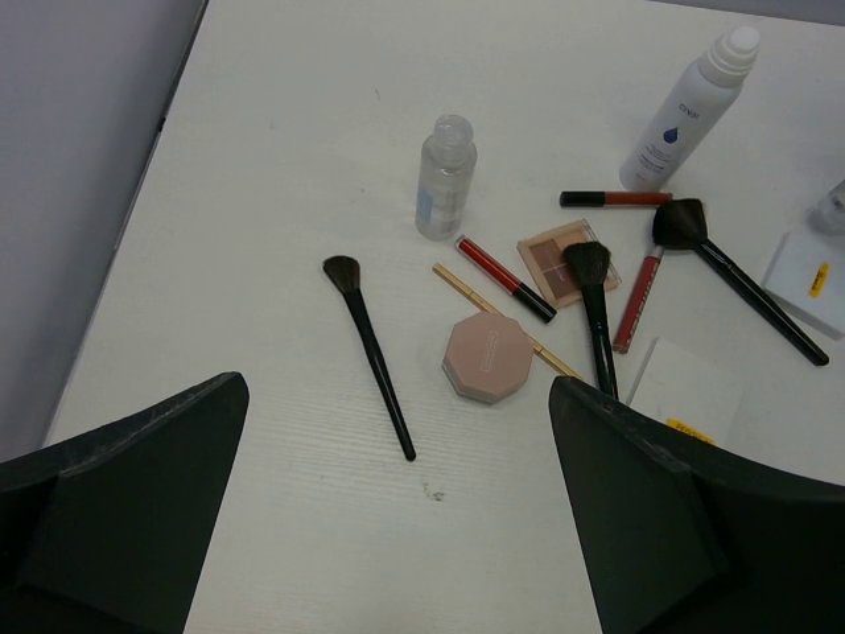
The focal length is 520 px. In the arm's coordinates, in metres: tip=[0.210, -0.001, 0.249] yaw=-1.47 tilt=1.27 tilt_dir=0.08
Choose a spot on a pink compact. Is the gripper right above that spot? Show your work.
Pink compact: at (487, 359)
Going straight down, the gripper lands at: (390, 474)
Error right in the image ≈ 0.069 m
Error up in the image ≈ 0.079 m
Image right, in the arm's axes = (cos(yaw), sin(yaw)) = (cos(-1.47), sin(-1.47)) = (0.101, -0.995)
Image up, in the arm's axes = (-sin(yaw), cos(yaw)) = (0.995, 0.101)
Move = error right * image right + error up * image up = 0.069 * (0.101, -0.995) + 0.079 * (0.995, 0.101) = (0.086, -0.061) m
New position = tip + move = (0.210, -0.001) + (0.086, -0.061) = (0.296, -0.062) m
Length of the move = sqrt(0.086^2 + (-0.061)^2) = 0.105 m
Lined up (within 0.02 m)? 0.105 >= 0.02, so no
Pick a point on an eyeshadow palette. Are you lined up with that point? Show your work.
Eyeshadow palette: at (553, 264)
Going straight down, the gripper lands at: (390, 474)
Error right in the image ≈ 0.133 m
Error up in the image ≈ 0.172 m
Image right, in the arm's axes = (cos(yaw), sin(yaw)) = (cos(-1.47), sin(-1.47)) = (0.101, -0.995)
Image up, in the arm's axes = (-sin(yaw), cos(yaw)) = (0.995, 0.101)
Move = error right * image right + error up * image up = 0.133 * (0.101, -0.995) + 0.172 * (0.995, 0.101) = (0.185, -0.115) m
New position = tip + move = (0.210, -0.001) + (0.185, -0.115) = (0.395, -0.116) m
Length of the move = sqrt(0.185^2 + (-0.115)^2) = 0.218 m
Lined up (within 0.02 m)? 0.218 >= 0.02, so no
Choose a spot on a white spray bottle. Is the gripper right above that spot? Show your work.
White spray bottle: at (687, 112)
Going straight down, the gripper lands at: (390, 474)
Error right in the image ≈ 0.216 m
Error up in the image ≈ 0.253 m
Image right, in the arm's axes = (cos(yaw), sin(yaw)) = (cos(-1.47), sin(-1.47)) = (0.101, -0.995)
Image up, in the arm's axes = (-sin(yaw), cos(yaw)) = (0.995, 0.101)
Move = error right * image right + error up * image up = 0.216 * (0.101, -0.995) + 0.253 * (0.995, 0.101) = (0.274, -0.189) m
New position = tip + move = (0.210, -0.001) + (0.274, -0.189) = (0.484, -0.190) m
Length of the move = sqrt(0.274^2 + (-0.189)^2) = 0.333 m
Lined up (within 0.02 m)? 0.333 >= 0.02, so no
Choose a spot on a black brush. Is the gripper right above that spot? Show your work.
Black brush: at (370, 357)
Going straight down, the gripper lands at: (390, 474)
Error right in the image ≈ -0.018 m
Error up in the image ≈ 0.086 m
Image right, in the arm's axes = (cos(yaw), sin(yaw)) = (cos(-1.47), sin(-1.47)) = (0.101, -0.995)
Image up, in the arm's axes = (-sin(yaw), cos(yaw)) = (0.995, 0.101)
Move = error right * image right + error up * image up = -0.018 * (0.101, -0.995) + 0.086 * (0.995, 0.101) = (0.084, 0.027) m
New position = tip + move = (0.210, -0.001) + (0.084, 0.027) = (0.294, 0.026) m
Length of the move = sqrt(0.084^2 + 0.027^2) = 0.088 m
Lined up (within 0.02 m)? 0.088 >= 0.02, so no
